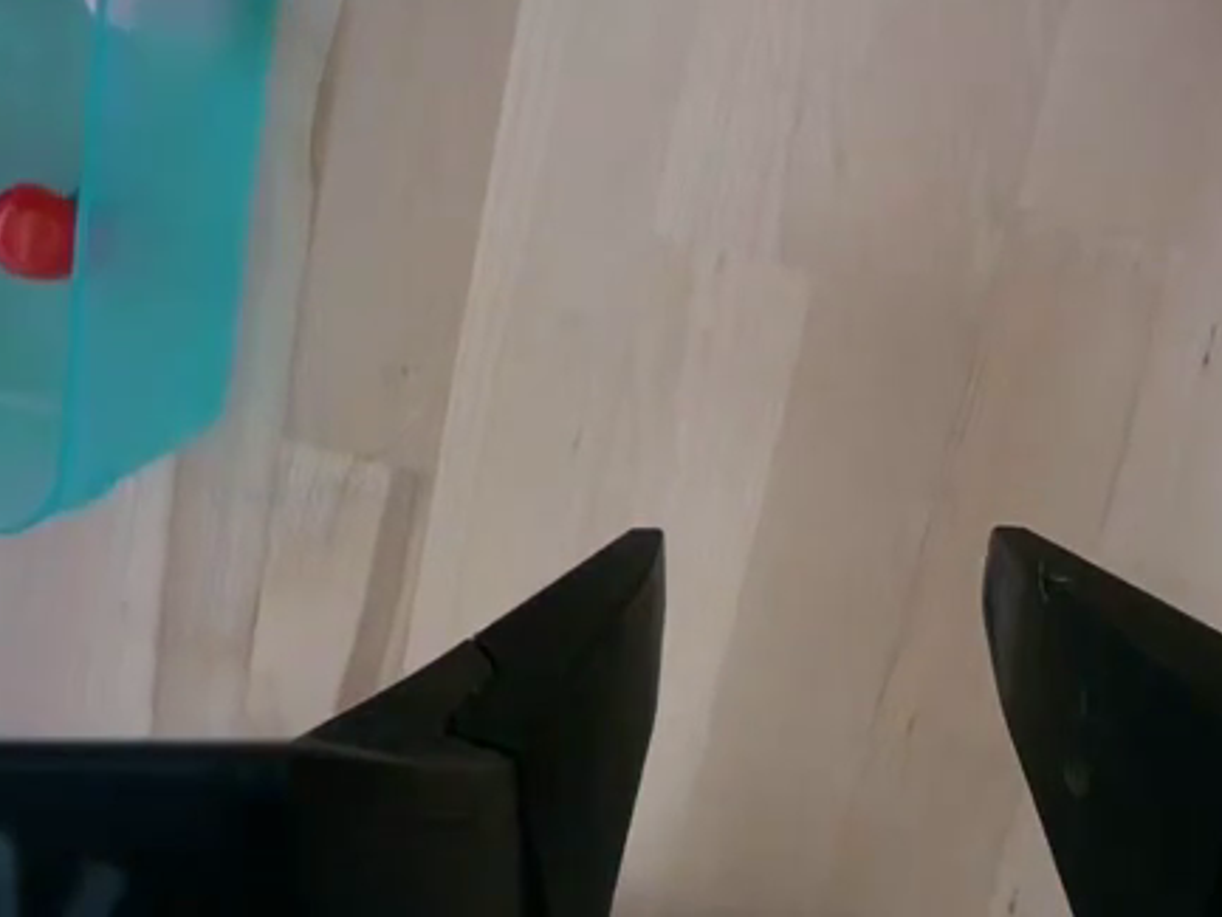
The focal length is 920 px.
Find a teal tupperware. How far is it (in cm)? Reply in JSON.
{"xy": [21, 385], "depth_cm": 27.0}
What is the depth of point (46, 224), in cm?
24.6
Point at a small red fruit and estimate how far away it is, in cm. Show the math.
Pixel: (35, 213)
Opposite edges: (31, 184), (31, 277)
Size in the image = 277 - 184 = 93 px
Actual size ~ 2.5 cm
Distance = focal length * actual size / size in the image = 920 * 2.5 / 93 = 24.7 cm
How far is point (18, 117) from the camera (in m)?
0.257
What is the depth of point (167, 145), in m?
0.215
